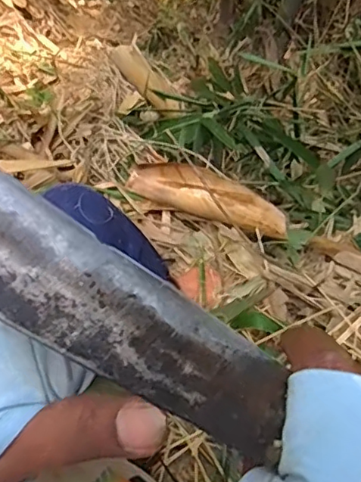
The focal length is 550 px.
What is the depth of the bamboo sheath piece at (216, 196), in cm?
115.9
